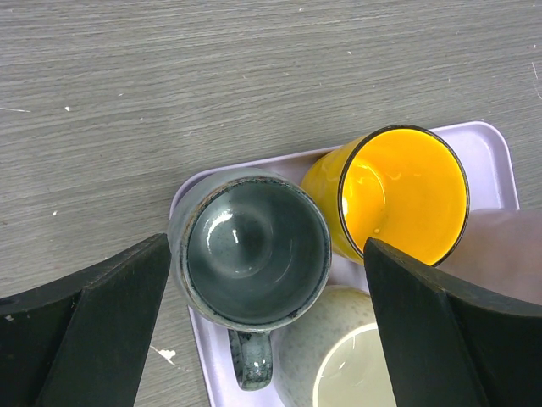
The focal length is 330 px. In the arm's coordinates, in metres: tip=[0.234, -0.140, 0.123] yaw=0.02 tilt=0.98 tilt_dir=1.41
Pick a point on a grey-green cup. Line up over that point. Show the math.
Grey-green cup: pixel (249, 235)
Going straight down, the gripper lands at: (233, 237)
Gap right in the image ≈ 0.012 m
Gap up in the image ≈ 0.002 m
Image right, in the arm's axes = (cos(yaw), sin(yaw)) = (cos(0.02), sin(0.02)) = (1.000, 0.020)
Image up, in the arm's axes = (-sin(yaw), cos(yaw)) = (-0.020, 1.000)
Move = gap right · image right + gap up · image up = 0.012 · (1.000, 0.020) + 0.002 · (-0.020, 1.000) = (0.012, 0.002) m
New position = tip + move = (0.234, -0.140) + (0.012, 0.002) = (0.246, -0.138) m
Distance to move = √(0.012² + 0.002²) = 0.012 m
Lined up before the move (within 0.02 m)? 0.012 < 0.02, so yes
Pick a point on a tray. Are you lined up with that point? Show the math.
Tray: pixel (478, 144)
Going straight down, the gripper lands at: (233, 237)
Gap right in the image ≈ 0.231 m
Gap up in the image ≈ 0.086 m
Image right, in the arm's axes = (cos(yaw), sin(yaw)) = (cos(0.02), sin(0.02)) = (1.000, 0.020)
Image up, in the arm's axes = (-sin(yaw), cos(yaw)) = (-0.020, 1.000)
Move = gap right · image right + gap up · image up = 0.231 · (1.000, 0.020) + 0.086 · (-0.020, 1.000) = (0.229, 0.091) m
New position = tip + move = (0.234, -0.140) + (0.229, 0.091) = (0.463, -0.049) m
Distance to move = √(0.229² + 0.091²) = 0.246 m
Lined up (within 0.02 m)? 0.246 ≥ 0.02, so no
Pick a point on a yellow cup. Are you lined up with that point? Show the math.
Yellow cup: pixel (394, 186)
Going straight down, the gripper lands at: (233, 237)
Gap right in the image ≈ 0.122 m
Gap up in the image ≈ 0.040 m
Image right, in the arm's axes = (cos(yaw), sin(yaw)) = (cos(0.02), sin(0.02)) = (1.000, 0.020)
Image up, in the arm's axes = (-sin(yaw), cos(yaw)) = (-0.020, 1.000)
Move = gap right · image right + gap up · image up = 0.122 · (1.000, 0.020) + 0.040 · (-0.020, 1.000) = (0.121, 0.042) m
New position = tip + move = (0.234, -0.140) + (0.121, 0.042) = (0.355, -0.098) m
Distance to move = √(0.121² + 0.042²) = 0.128 m
Lined up (within 0.02 m)? 0.128 ≥ 0.02, so no
